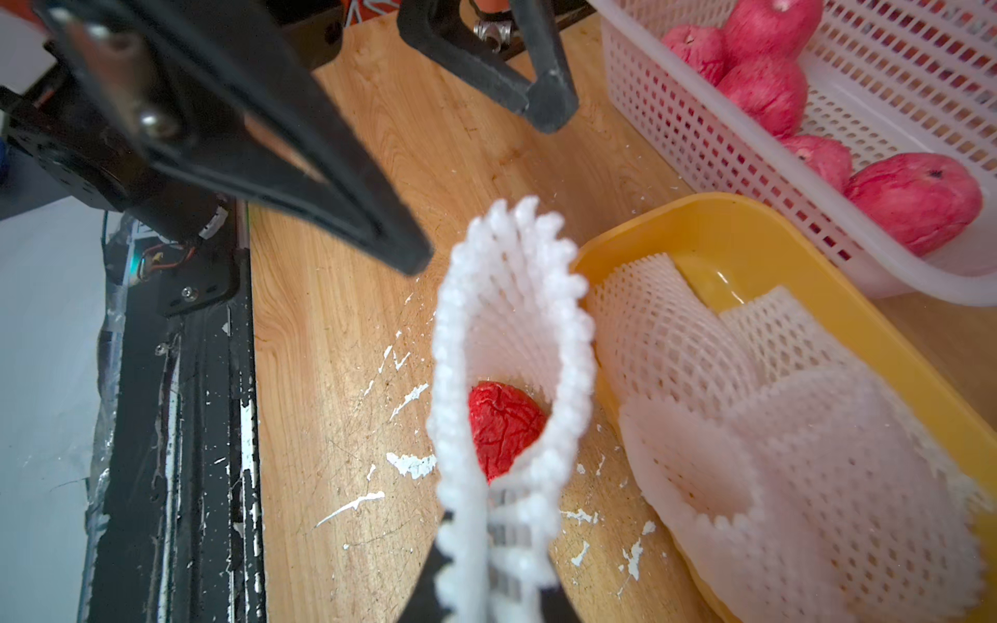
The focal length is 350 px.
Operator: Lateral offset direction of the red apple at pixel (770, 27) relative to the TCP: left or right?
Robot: Going by the photo, right.
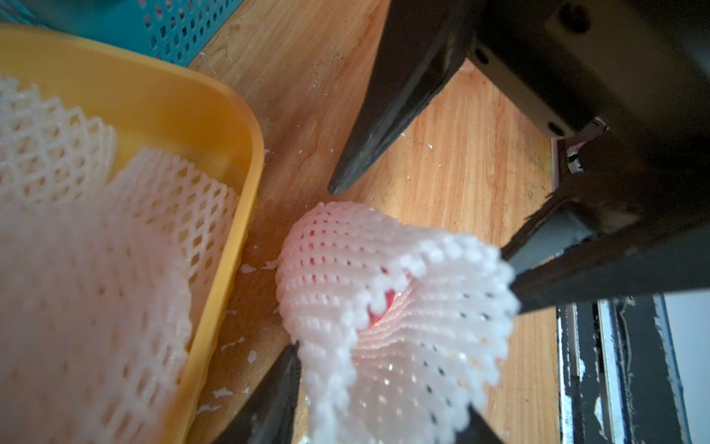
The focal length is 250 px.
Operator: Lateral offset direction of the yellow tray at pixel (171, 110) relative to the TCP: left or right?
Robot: Going by the photo, left.
